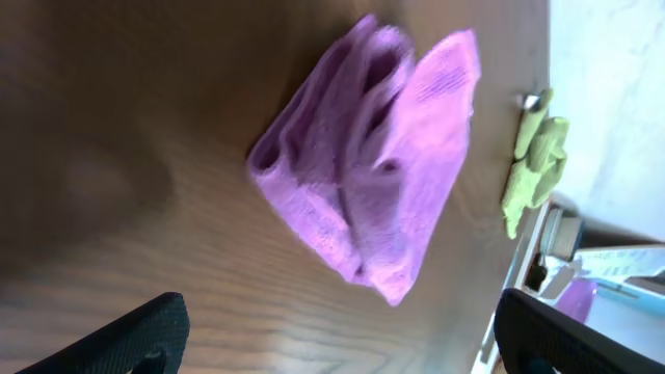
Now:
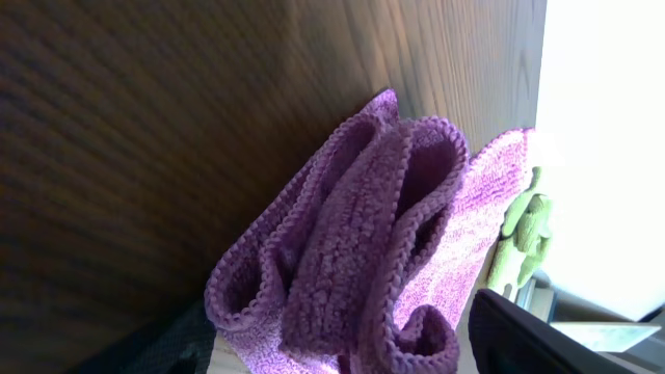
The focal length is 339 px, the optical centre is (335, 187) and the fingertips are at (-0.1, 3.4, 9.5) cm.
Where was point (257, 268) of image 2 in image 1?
[275, 144]
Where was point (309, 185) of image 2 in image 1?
[306, 89]
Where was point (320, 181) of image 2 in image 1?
[314, 85]
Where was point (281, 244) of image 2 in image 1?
[293, 131]
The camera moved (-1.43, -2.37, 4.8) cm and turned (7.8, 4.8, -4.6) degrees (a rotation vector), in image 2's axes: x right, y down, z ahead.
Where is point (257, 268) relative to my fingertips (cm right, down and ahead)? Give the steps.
In image 1: (275, 144)
Lens distortion: small
Without the rotation = (275, 144) rotated by (-7.8, -4.8, 4.6) degrees = (248, 184)
Disparity in y = 184 - 268 = -84 px
Pixels from centre = 184 - 187 = -3 px
Depth = (focal length * move down - pixels from centre * move ahead) / disparity = (339 * (-2.37) - (-3) * 4.8) / (-84) = (-803.43 - (-14.4)) / (-84) = -789.03 / (-84) = 9.4 cm
Right of the camera = (x - centre x) * depth / focal length = (257 - 335) * 9.4 / 339 = -2.2 cm
Down from the camera = (y - centre y) * depth / focal length = (268 - 187) * 9.4 / 339 = 2.2 cm
From the fingertips = (right, down, depth) - fingertips = (-2.2, 2.2, 9.4) - (-0.1, 3.4, 9.5) = (-2.1, -1.2, -0.1) cm
Between the fingers? maybe
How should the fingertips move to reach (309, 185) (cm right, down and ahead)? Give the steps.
In image 1: (306, 89)
Lens distortion: small
Without the rotation = (306, 89) rotated by (-7.8, -4.8, 4.6) degrees = (284, 134)
Disparity in y = 134 - 185 = -51 px
Pixels from centre = 134 - 187 = -53 px
Depth = (focal length * move down - pixels from centre * move ahead) / disparity = (339 * (-2.37) - (-53) * 4.8) / (-51) = (-803.43 - (-254.4)) / (-51) = -549.03 / (-51) = 10.8 cm
Right of the camera = (x - centre x) * depth / focal length = (309 - 335) * 10.8 / 339 = -0.8 cm
Down from the camera = (y - centre y) * depth / focal length = (185 - 187) * 10.8 / 339 = -0.1 cm
From the fingertips = (right, down, depth) - fingertips = (-0.8, -0.1, 10.8) - (-0.1, 3.4, 9.5) = (-0.7, -3.5, 1.3) cm
Between the fingers? no
